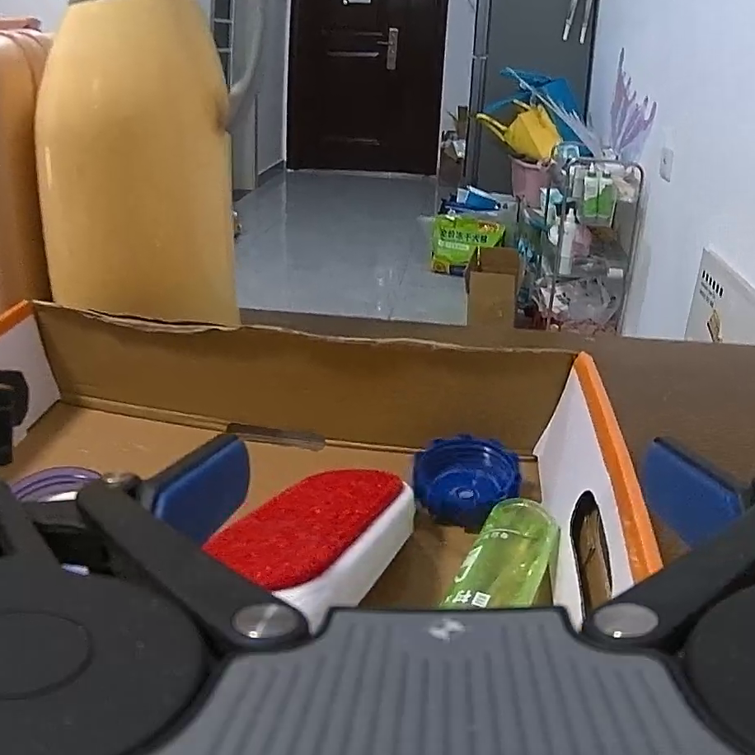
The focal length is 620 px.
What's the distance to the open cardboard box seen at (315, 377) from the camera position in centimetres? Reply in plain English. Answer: The camera is separated from the open cardboard box seen at (315, 377) by 31.7 centimeters.
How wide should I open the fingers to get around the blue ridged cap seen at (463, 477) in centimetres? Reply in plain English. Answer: The true width of the blue ridged cap seen at (463, 477) is 5.3 centimeters.
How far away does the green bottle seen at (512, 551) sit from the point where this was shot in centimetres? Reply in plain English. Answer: The green bottle seen at (512, 551) has a depth from the camera of 23.0 centimeters.
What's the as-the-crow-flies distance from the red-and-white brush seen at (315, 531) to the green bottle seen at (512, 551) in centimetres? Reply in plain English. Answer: The Euclidean distance from the red-and-white brush seen at (315, 531) to the green bottle seen at (512, 551) measures 8.1 centimeters.
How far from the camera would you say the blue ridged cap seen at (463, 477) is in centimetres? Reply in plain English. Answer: As far as I can tell, the blue ridged cap seen at (463, 477) is 28.7 centimeters from the camera.
